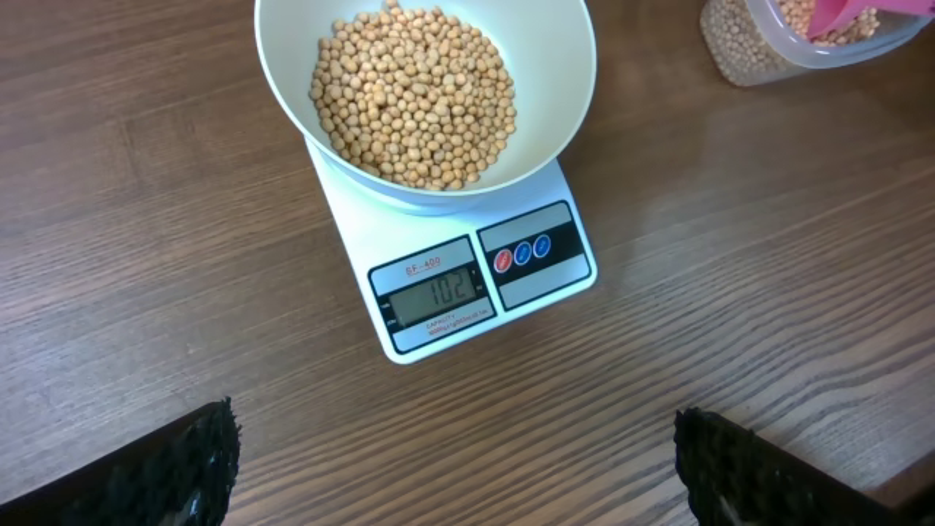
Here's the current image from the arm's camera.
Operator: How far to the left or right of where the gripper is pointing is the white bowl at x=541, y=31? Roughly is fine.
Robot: Right 4 cm.
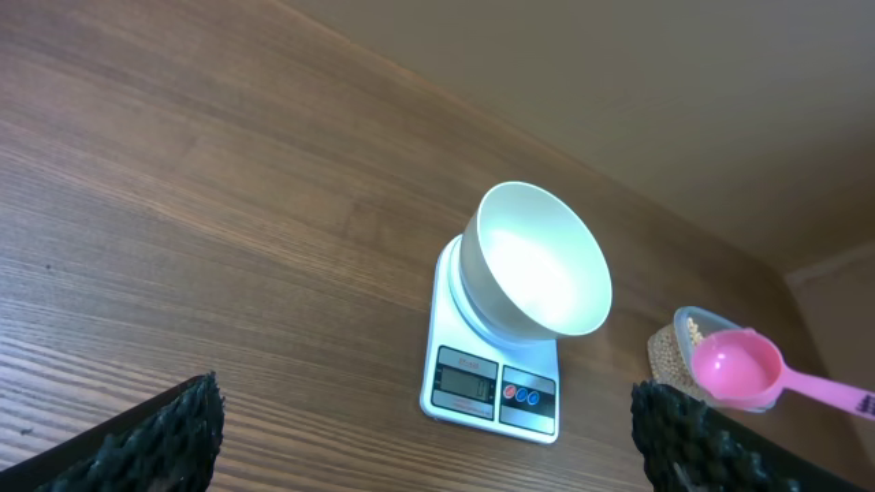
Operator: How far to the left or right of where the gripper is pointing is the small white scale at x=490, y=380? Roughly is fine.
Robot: Right 5 cm.
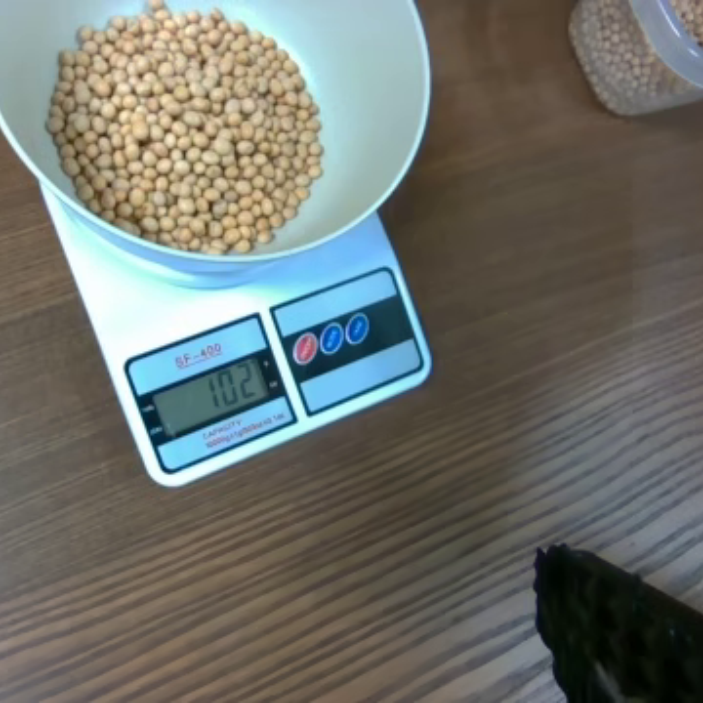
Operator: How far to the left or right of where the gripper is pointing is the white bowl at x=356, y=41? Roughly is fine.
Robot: Right 4 cm.
